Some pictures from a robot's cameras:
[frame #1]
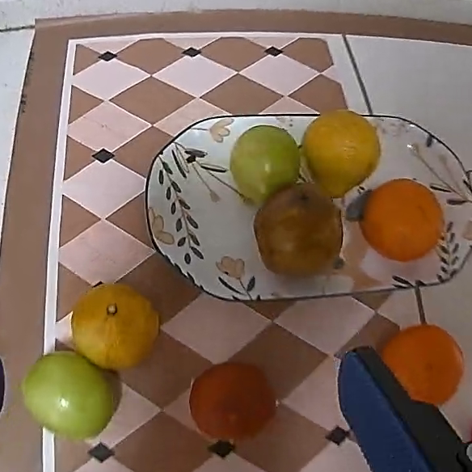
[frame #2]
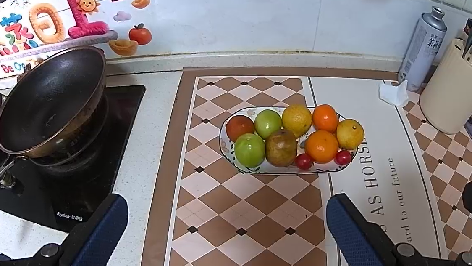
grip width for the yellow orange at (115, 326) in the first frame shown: 5.8 cm
